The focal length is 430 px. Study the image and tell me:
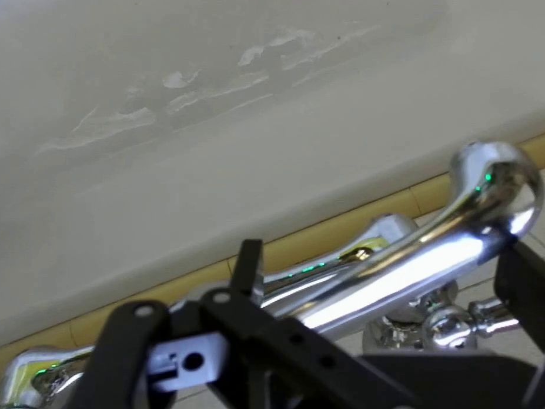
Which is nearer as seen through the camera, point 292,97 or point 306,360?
point 306,360

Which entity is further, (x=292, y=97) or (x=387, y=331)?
(x=292, y=97)

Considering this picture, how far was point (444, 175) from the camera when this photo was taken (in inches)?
15.20

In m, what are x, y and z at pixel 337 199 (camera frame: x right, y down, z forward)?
(0.059, -0.005, 0.393)

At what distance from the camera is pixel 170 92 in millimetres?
467

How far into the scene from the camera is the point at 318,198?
1.294ft

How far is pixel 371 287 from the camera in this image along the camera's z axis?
0.16 m

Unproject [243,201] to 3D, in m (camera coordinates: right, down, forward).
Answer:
(-0.028, -0.003, 0.413)

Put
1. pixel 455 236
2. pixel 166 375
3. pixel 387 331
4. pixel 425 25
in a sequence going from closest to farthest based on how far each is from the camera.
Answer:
pixel 166 375, pixel 455 236, pixel 387 331, pixel 425 25

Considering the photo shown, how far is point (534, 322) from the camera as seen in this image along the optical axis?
12.9 centimetres

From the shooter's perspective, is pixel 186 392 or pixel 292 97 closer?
pixel 186 392

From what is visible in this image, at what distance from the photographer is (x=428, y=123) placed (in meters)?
0.41

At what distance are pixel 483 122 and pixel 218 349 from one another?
1.197 feet

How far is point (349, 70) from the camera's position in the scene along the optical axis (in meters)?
0.48

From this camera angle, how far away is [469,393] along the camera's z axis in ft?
0.27

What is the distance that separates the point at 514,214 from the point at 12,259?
1.549 feet

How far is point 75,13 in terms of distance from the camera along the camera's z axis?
42.1 cm

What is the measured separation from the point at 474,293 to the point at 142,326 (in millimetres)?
262

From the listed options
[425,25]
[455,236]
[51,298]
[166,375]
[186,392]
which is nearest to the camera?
[166,375]

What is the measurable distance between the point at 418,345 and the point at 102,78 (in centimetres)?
39.1

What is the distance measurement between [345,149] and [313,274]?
217mm

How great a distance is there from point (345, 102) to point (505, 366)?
0.40 meters

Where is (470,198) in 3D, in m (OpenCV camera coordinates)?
(0.068, -0.002, 0.146)
